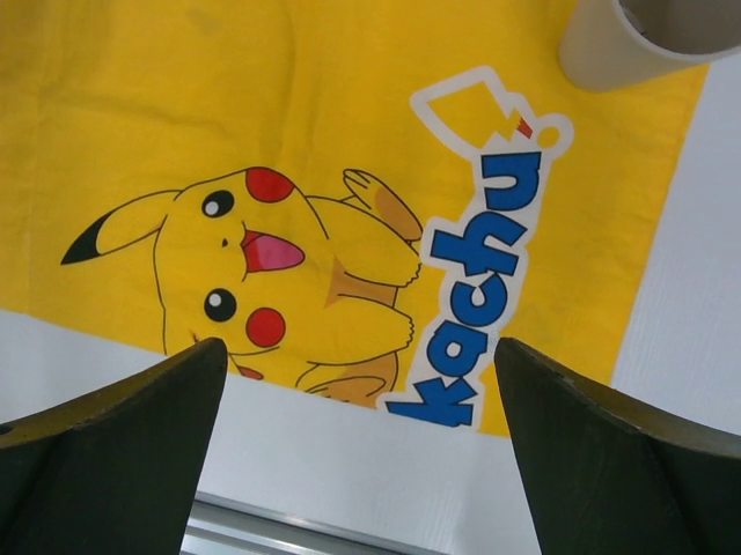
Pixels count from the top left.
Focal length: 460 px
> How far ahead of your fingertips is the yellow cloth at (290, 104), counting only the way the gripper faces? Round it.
25 centimeters
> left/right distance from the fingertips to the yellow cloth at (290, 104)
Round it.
left by 6 centimeters
